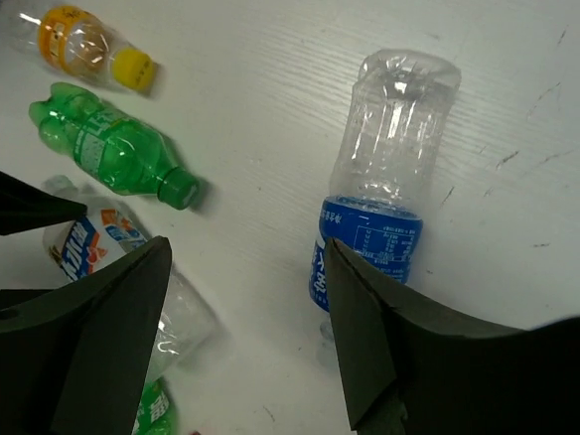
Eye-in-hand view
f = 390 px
In pixel coordinates with the origin at the top-left and y increasing downward, which has the smaller y value: the green bottle at <122, 152> or the yellow-capped bottle at <43, 27>?

The yellow-capped bottle

Approaching the blue-labelled bottle at <405, 89> to sweep it apart from the yellow-capped bottle at <43, 27>: come at it from the right or left, in camera terms?

Left

Which way, right or left, should the view swing so the shot moves off the blue-labelled bottle at <405, 89> and onto the green bottle at <122, 152>?

Left

Suppose I mirror this picture across its vertical axis. Would the yellow-capped bottle at <43, 27> then appear on the right or left?

Right

